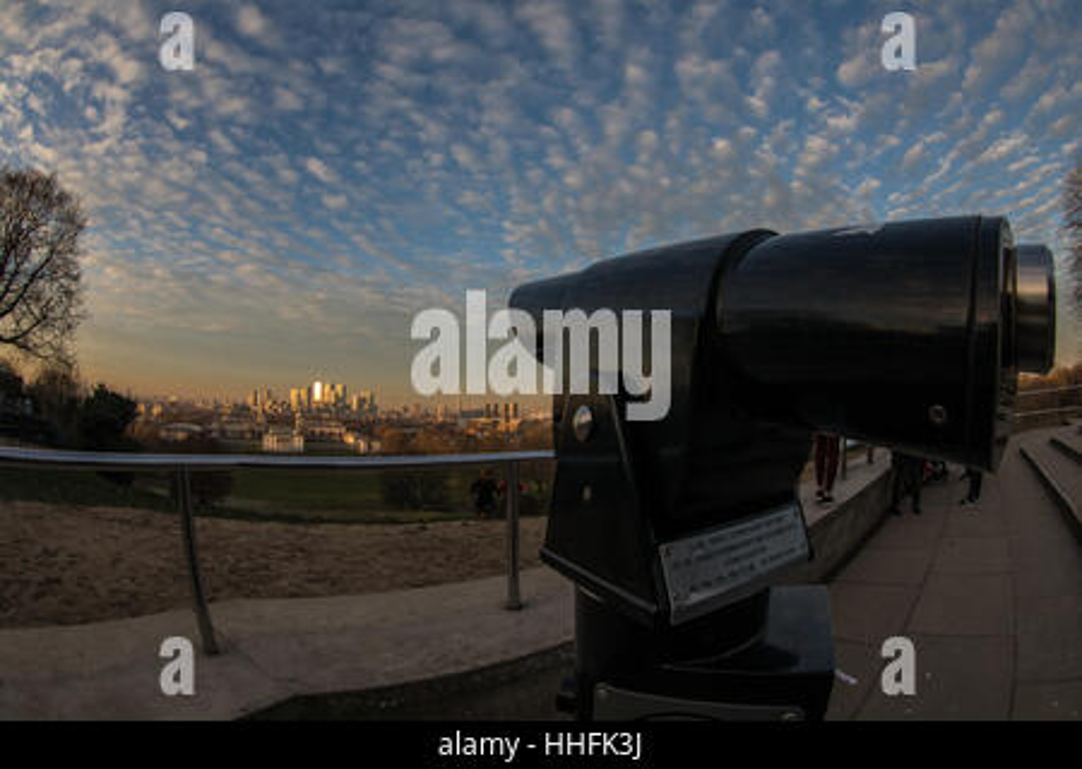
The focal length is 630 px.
Work out how far the telescope lens located at (x=1035, y=308) is from the metal plaque on telescope located at (x=732, y=561).
Answer: approx 266 millimetres
quick q: the telescope lens farther from cam than the spot at pixel (x=583, y=510)? Yes or no?
Answer: No.
Find the distance between the metal plaque on telescope located at (x=732, y=561) and the camera.
Answer: Looks like 500 millimetres.
Can you estimate how far the coin-operated telescope located at (x=751, y=433) is from the spot at pixel (x=609, y=575)?
Answer: They're about 161 millimetres apart.
Would you say the telescope base sits under 950 millimetres away from the camera? Yes or no?
Answer: Yes.
